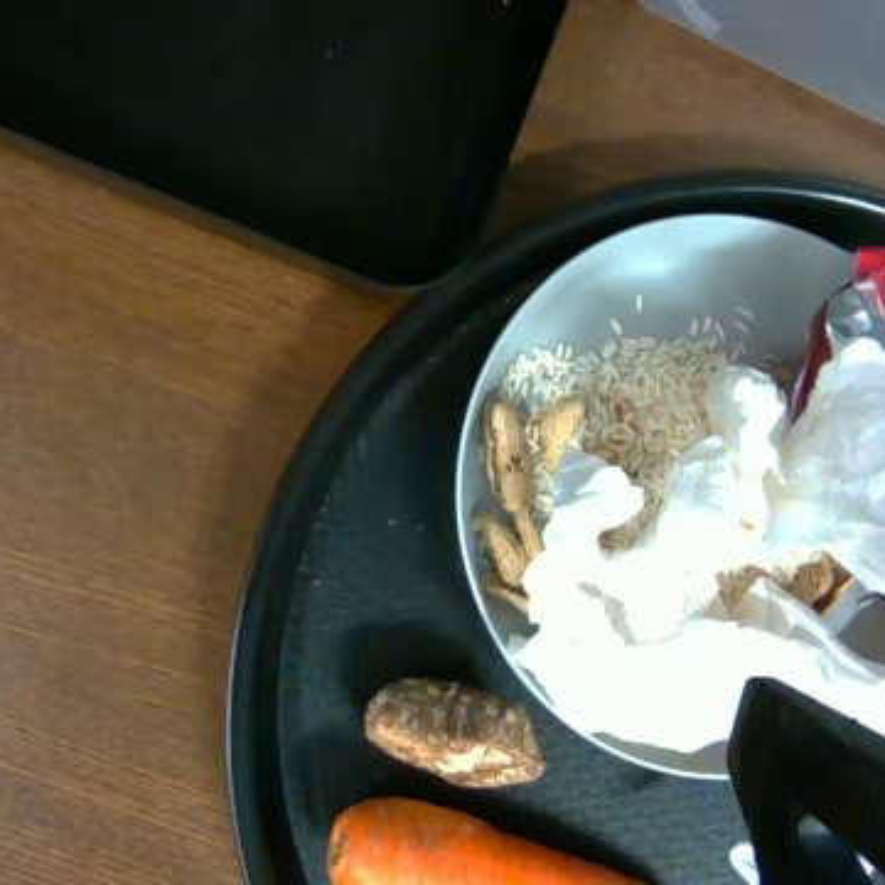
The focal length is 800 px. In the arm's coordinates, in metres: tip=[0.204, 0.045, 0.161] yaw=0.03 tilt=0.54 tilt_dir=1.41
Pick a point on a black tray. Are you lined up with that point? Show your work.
Black tray: pixel (357, 610)
Where the gripper would land: (291, 590)
Offset right in the image: about 0.023 m
Offset up in the image: about -0.008 m
Image right, in the arm's axes = (cos(yaw), sin(yaw)) = (cos(0.03), sin(0.03)) = (1.000, 0.030)
Image up, in the arm's axes = (-sin(yaw), cos(yaw)) = (-0.030, 1.000)
Move = offset right * image right + offset up * image up = 0.023 * (1.000, 0.030) + (-0.008) * (-0.030, 1.000) = (0.023, -0.007) m
Target = tip + move = (0.204, 0.045) + (0.023, -0.007) = (0.227, 0.038) m
Length of the move = sqrt(0.023^2 + (-0.007)^2) = 0.024 m
Lined up (within 0.02 m)? 0.024 >= 0.02, so no
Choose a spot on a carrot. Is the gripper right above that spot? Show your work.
Carrot: pixel (406, 844)
Where the gripper would land: (291, 590)
Offset right in the image: about 0.037 m
Offset up in the image: about -0.077 m
Image right, in the arm's axes = (cos(yaw), sin(yaw)) = (cos(0.03), sin(0.03)) = (1.000, 0.030)
Image up, in the arm's axes = (-sin(yaw), cos(yaw)) = (-0.030, 1.000)
Move = offset right * image right + offset up * image up = 0.037 * (1.000, 0.030) + (-0.077) * (-0.030, 1.000) = (0.039, -0.076) m
Target = tip + move = (0.204, 0.045) + (0.039, -0.076) = (0.243, -0.031) m
Length of the move = sqrt(0.039^2 + (-0.076)^2) = 0.085 m
Lined up (within 0.02 m)? 0.085 >= 0.02, so no
